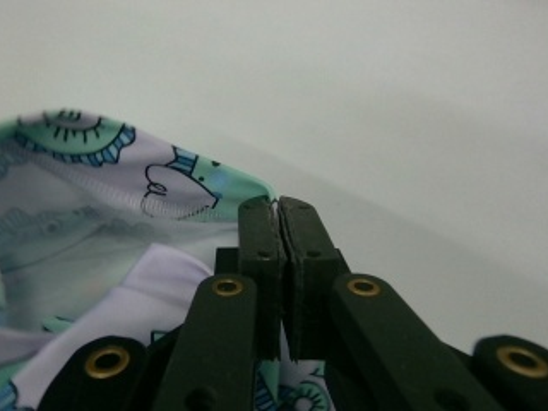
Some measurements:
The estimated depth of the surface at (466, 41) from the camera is 22.9 centimeters.
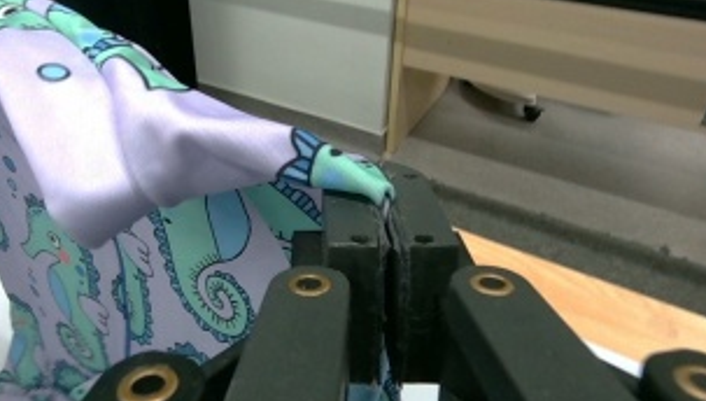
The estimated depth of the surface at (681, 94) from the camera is 122.1 centimeters.
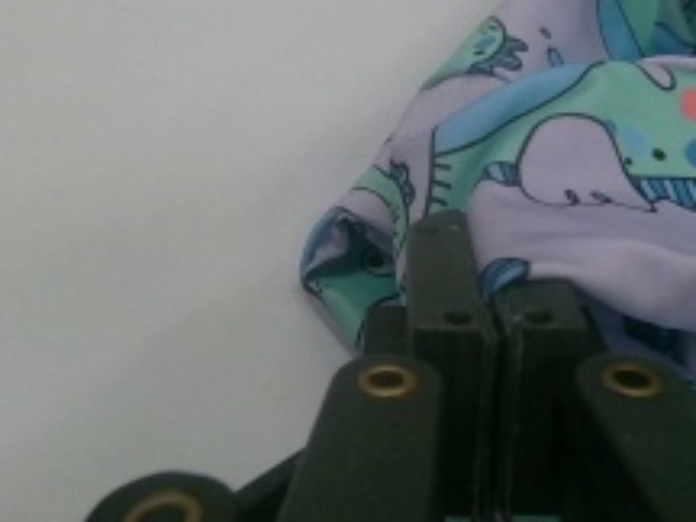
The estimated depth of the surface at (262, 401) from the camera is 13.9 centimeters.
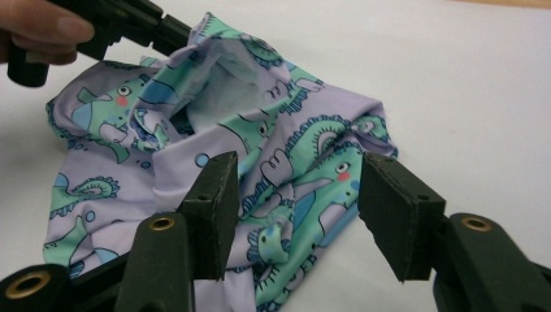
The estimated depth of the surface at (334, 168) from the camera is 18.2 centimeters.
